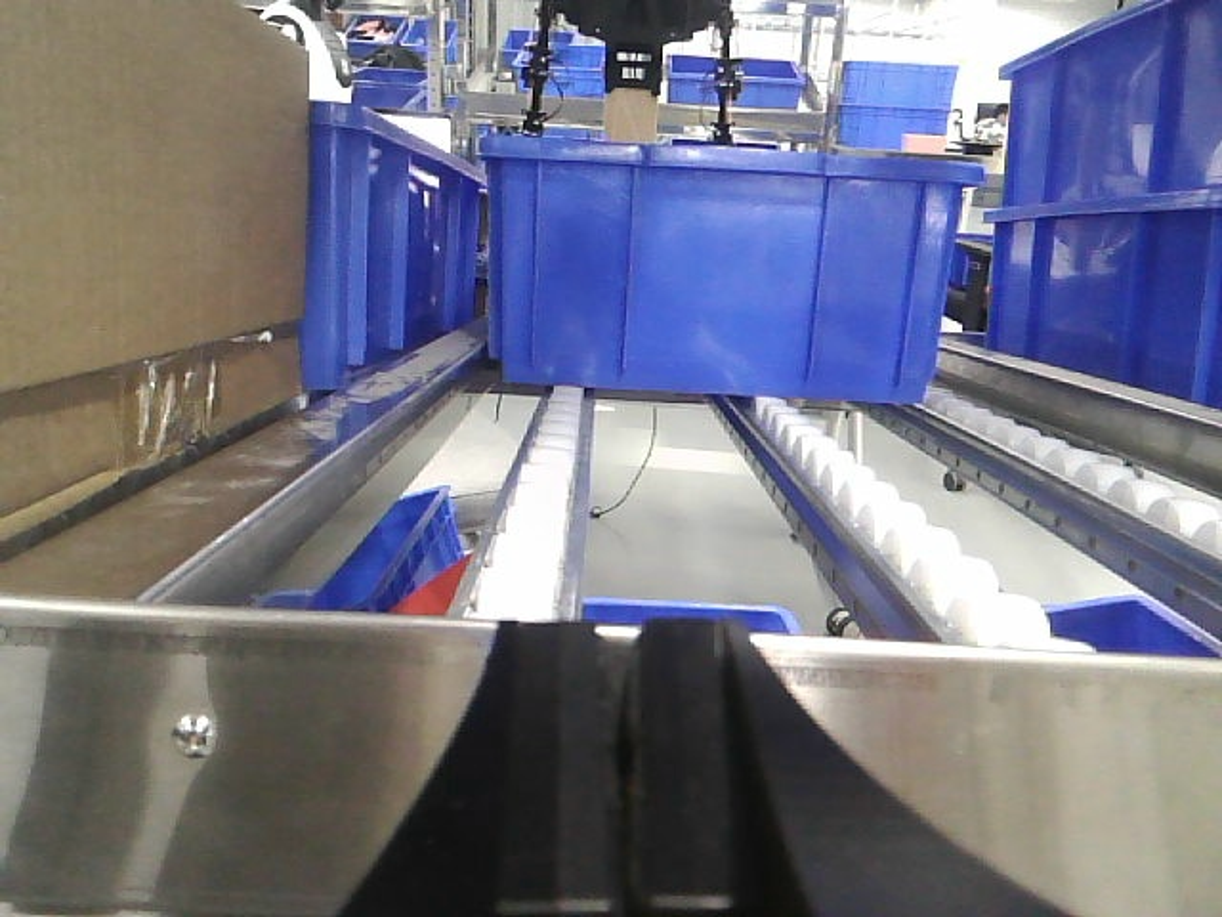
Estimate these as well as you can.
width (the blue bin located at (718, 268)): 173 mm
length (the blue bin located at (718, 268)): 325 mm
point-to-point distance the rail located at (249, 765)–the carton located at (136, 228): 216 mm
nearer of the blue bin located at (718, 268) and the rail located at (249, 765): the rail
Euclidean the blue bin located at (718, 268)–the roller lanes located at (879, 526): 310 mm
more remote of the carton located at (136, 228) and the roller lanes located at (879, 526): the roller lanes
